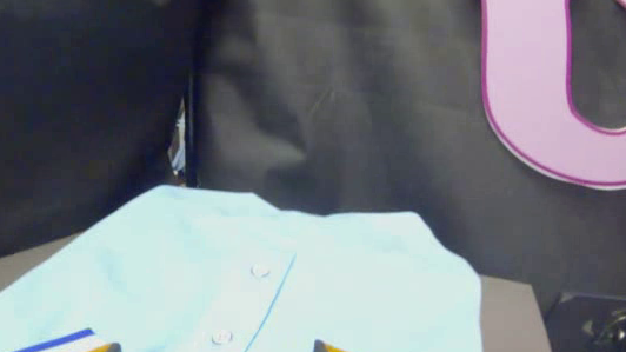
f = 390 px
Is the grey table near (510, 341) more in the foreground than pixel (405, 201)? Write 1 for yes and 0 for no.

1

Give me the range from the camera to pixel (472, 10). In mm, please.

Approximately 394 millimeters

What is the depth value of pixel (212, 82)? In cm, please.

Approximately 51.7 centimeters

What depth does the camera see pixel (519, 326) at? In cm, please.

Approximately 23.5 centimeters

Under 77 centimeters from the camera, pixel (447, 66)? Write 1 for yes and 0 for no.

1

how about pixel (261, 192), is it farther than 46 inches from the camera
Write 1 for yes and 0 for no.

0

